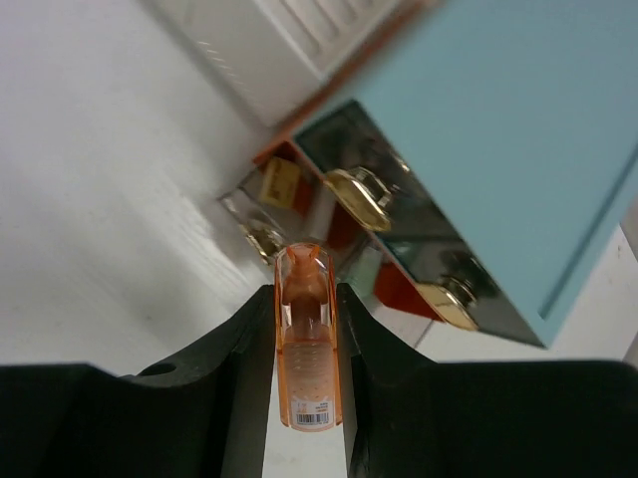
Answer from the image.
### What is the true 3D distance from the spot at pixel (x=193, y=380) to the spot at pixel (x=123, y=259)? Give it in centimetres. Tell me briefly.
Close to 21.0 centimetres.

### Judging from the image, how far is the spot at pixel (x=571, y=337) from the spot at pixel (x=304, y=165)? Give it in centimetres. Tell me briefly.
Close to 37.9 centimetres.

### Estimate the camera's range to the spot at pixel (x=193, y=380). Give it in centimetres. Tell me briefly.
Roughly 6.4 centimetres from the viewpoint.

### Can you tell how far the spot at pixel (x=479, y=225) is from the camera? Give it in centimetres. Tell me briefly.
About 18.1 centimetres from the camera.

